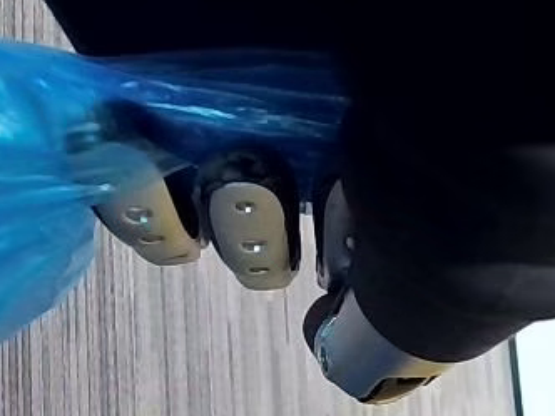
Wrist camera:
The point at <50, 119>: less than 7.3 cm from camera? Answer: No
How distant is the point at <32, 246> from the point at <392, 366>? Answer: 8.0 cm
Where along the depth axis is the point at <32, 246>, counting from the camera? Answer: 11.9 cm
which one is more distant the point at <109, 385> or the point at <392, 366> Answer: The point at <109, 385>
Depth estimate for the point at <452, 324>, please. Answer: 7.5 cm
Which has more distance from the camera: the point at <142, 174> or the point at <380, 324>? Answer: The point at <142, 174>
Please determine how far apart the point at <452, 324> and the point at <380, 324> are. Answer: 1.6 cm
